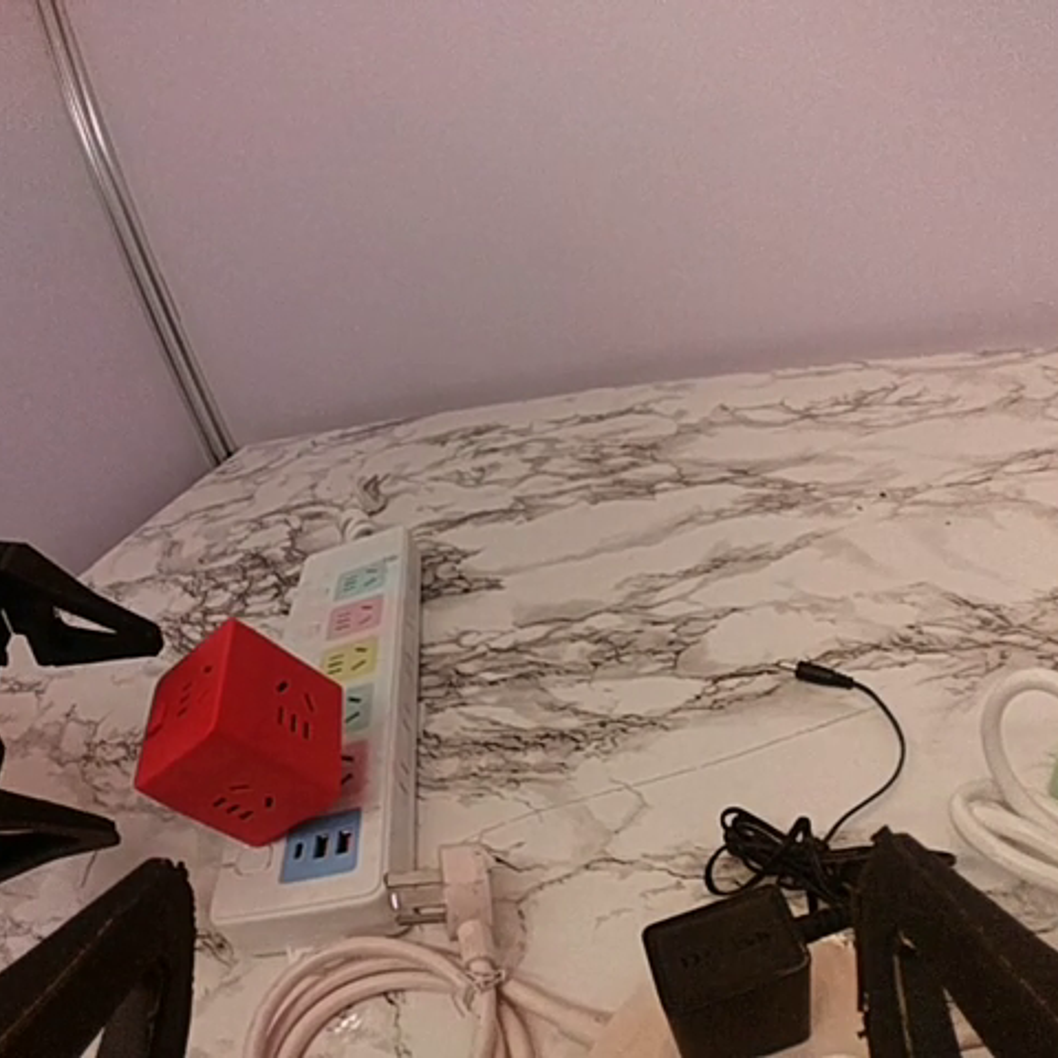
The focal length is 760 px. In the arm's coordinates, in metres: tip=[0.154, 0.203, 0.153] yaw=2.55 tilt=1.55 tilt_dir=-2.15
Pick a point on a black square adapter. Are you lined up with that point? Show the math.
Black square adapter: pixel (730, 959)
Spot straight below the gripper: below the picture
Error right in the picture ≈ 0.027 m
Error up in the picture ≈ 0.025 m
Picture right, in the arm's axes = (cos(yaw), sin(yaw)) = (cos(2.55), sin(2.55)) = (-0.830, 0.558)
Picture up, in the arm's axes = (-sin(yaw), cos(yaw)) = (-0.558, -0.830)
Move = error right × picture right + error up × picture up = 0.027 × (-0.830, 0.558) + 0.025 × (-0.558, -0.830) = (-0.036, -0.006) m
New position = tip + move = (0.154, 0.203) + (-0.036, -0.006) = (0.118, 0.197) m
Distance to move = √((-0.036)² + (-0.006)²) = 0.036 m
Lined up (within 0.02 m)? 0.036 ≥ 0.02, so no
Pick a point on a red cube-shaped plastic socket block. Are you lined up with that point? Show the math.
Red cube-shaped plastic socket block: pixel (241, 754)
Spot straight below the gripper: below the picture
Error right in the picture ≈ -0.120 m
Error up in the picture ≈ 0.125 m
Picture right, in the arm's axes = (cos(yaw), sin(yaw)) = (cos(2.55), sin(2.55)) = (-0.830, 0.558)
Picture up, in the arm's axes = (-sin(yaw), cos(yaw)) = (-0.558, -0.830)
Move = error right × picture right + error up × picture up = -0.120 × (-0.830, 0.558) + 0.125 × (-0.558, -0.830) = (0.030, -0.171) m
New position = tip + move = (0.154, 0.203) + (0.030, -0.171) = (0.184, 0.032) m
Distance to move = √(0.030² + (-0.171)²) = 0.174 m
Lined up (within 0.02 m)? 0.174 ≥ 0.02, so no
